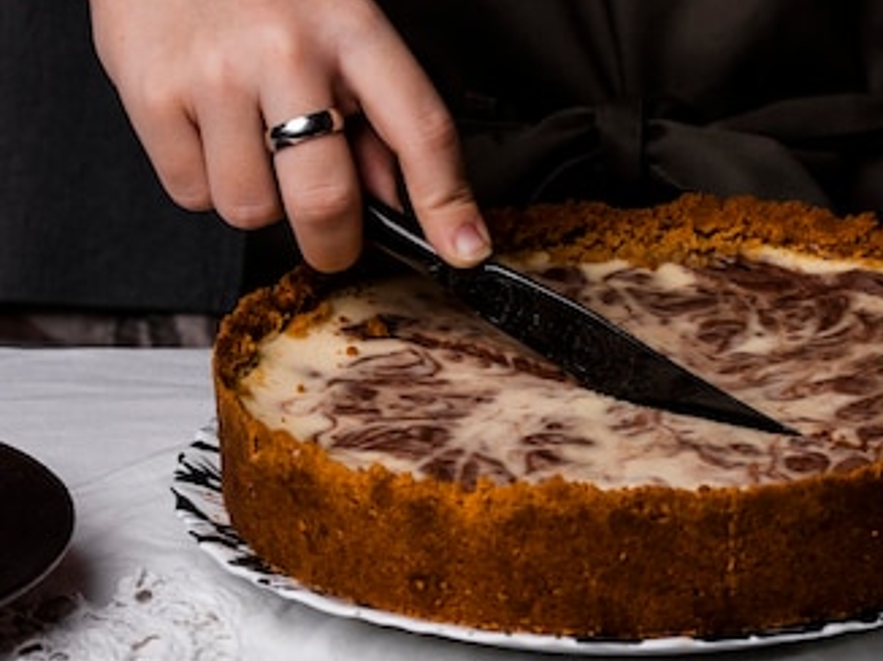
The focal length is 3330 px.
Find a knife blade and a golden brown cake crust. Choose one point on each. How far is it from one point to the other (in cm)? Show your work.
Knife blade: at (562, 329), depth ~ 98.8 cm
Golden brown cake crust: at (678, 529), depth ~ 87.6 cm
Gap across the image ~ 6.3 cm
Depth gap = 98.8 - 87.6 = 11.2 cm
Total distance = sqrt(gap across the image**2 + depth gap**2) = sqrt(6.3**2 + 11.2**2) = 12.9 cm
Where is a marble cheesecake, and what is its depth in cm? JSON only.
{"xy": [637, 488], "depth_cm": 88.0}
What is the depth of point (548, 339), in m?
0.992
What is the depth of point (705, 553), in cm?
88.0
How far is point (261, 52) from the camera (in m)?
0.996
